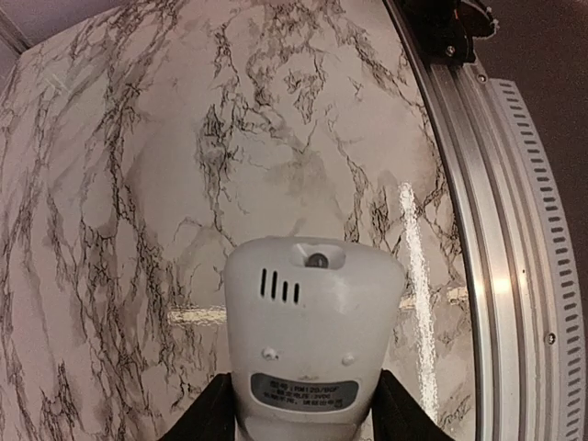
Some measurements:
* **relative depth the spot at 296,74 wrt the spot at 364,317:** 23 cm
* **which farther the spot at 215,78 or the spot at 84,419:** the spot at 215,78
* **the spot at 318,16 compared to the spot at 186,285, nearer:** the spot at 186,285
* **the spot at 533,159 z-depth:** 25 cm
* **spatial distance the spot at 84,419 to the spot at 533,159:** 52 cm
